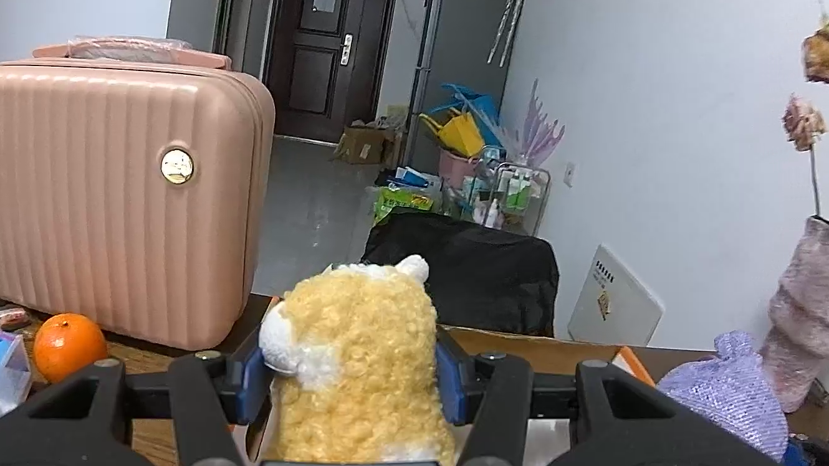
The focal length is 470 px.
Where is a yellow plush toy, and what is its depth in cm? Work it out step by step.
Pixel: (349, 339)
Edge pixels: (273, 387), (434, 365)
Apparent span = √((434 - 273)² + (387 - 365)²) = 162 px
Actual span ≈ 4.4 cm
Distance from the camera = focal length · actual span / apparent span = 470 · 4.4 / 162 = 12.8 cm
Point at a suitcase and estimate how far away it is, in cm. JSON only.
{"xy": [111, 184], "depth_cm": 31.9}
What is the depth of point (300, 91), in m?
4.534
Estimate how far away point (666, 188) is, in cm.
105.0
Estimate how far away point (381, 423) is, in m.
0.109
